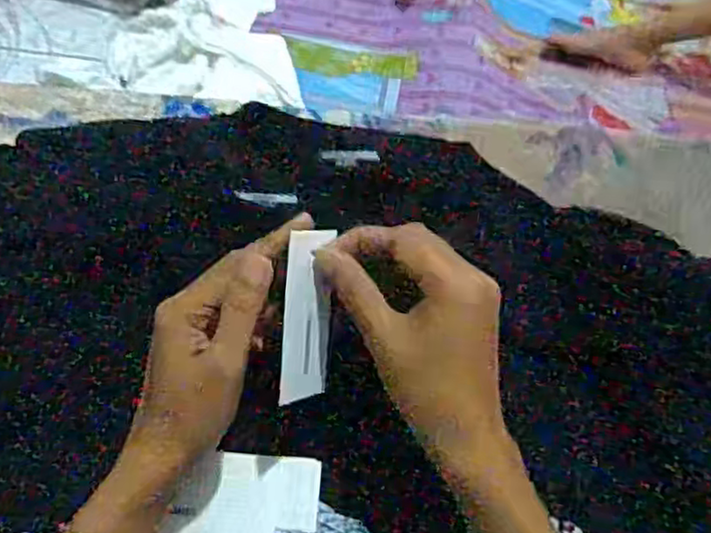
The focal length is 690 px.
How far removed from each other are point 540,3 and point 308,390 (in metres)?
1.089

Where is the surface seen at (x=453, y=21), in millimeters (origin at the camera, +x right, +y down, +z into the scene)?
(155, -397, 1162)

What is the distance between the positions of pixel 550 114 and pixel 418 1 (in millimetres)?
328

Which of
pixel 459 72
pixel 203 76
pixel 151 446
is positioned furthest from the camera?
pixel 459 72

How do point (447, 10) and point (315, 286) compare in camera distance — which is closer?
point (315, 286)

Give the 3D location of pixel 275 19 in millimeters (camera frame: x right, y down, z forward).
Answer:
(-135, -404, 1151)

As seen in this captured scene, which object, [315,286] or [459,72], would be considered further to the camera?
[459,72]

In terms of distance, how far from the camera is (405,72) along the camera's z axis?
109.8cm

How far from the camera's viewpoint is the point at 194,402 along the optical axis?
0.357m

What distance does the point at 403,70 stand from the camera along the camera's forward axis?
1.100 m

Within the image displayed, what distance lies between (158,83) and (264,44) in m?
0.226

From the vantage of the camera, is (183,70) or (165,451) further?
(183,70)

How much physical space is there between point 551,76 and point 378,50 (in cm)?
27.8

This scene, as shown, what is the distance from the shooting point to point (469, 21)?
1162 millimetres

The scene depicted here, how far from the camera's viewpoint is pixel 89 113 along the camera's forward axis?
502 millimetres

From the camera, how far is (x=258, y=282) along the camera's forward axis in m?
0.338

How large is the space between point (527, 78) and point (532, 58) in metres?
0.066

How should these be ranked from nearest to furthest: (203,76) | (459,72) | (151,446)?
(151,446)
(203,76)
(459,72)

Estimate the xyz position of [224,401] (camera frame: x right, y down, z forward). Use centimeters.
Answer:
(-7.2, 7.4, 36.5)

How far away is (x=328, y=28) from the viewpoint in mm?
1148

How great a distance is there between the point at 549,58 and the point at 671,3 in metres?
0.254

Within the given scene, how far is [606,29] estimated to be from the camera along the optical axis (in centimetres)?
123.6

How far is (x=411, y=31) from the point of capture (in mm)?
1149
